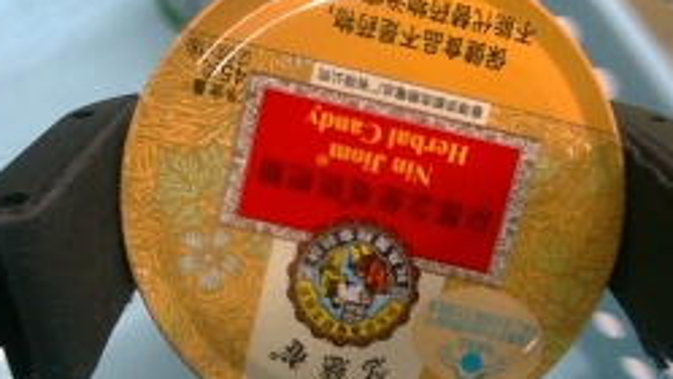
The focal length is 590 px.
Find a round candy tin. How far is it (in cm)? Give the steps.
Position in the image: (374, 163)
Endpoints: (122, 192), (620, 192)
Size in the image = 620 − 122 = 498 px
Real size ≈ 7.0 cm
Distance from the camera = focal length × real size ÷ size in the image = 590 × 7.0 ÷ 498 = 8.3 cm
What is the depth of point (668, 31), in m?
0.228
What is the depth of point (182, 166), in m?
0.082
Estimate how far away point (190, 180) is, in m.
0.082
